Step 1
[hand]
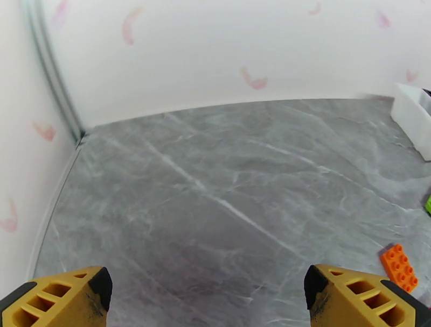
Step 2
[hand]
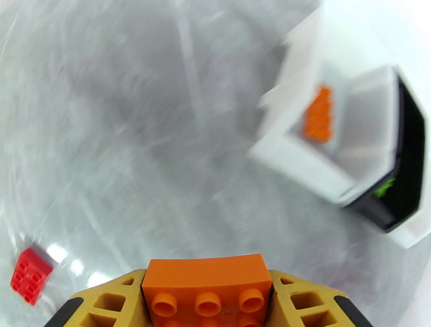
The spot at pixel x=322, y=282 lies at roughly 22.6 cm from the camera.
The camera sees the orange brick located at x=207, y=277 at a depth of 6.9 cm.
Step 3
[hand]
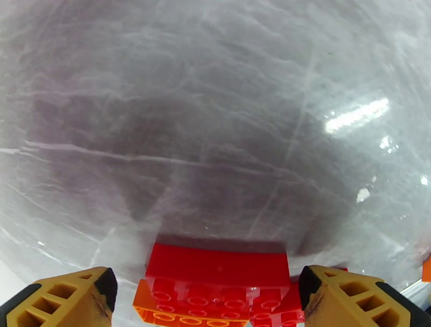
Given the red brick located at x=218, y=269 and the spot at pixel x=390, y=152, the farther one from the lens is the red brick located at x=218, y=269.
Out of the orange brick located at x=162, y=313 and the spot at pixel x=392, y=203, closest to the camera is the spot at pixel x=392, y=203.
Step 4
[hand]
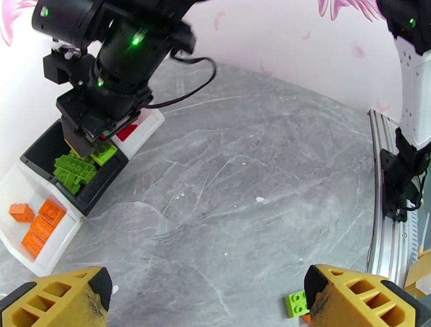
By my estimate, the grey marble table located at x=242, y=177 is 37.1 cm from the camera.
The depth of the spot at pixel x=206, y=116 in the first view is 39.7 cm.
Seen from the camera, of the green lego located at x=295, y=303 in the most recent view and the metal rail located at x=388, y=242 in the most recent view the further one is the metal rail.
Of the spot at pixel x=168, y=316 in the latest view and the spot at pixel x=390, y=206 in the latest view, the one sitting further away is the spot at pixel x=390, y=206 in the latest view.
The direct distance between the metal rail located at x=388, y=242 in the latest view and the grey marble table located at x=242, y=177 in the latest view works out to 29.7 cm.
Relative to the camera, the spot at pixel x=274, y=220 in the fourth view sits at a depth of 31.8 cm.
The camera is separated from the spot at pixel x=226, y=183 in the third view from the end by 19.4 cm.
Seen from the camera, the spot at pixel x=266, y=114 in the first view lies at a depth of 38.2 cm.
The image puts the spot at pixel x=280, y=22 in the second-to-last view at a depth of 4.6 cm.
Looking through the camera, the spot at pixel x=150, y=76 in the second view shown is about 17.8 cm away.
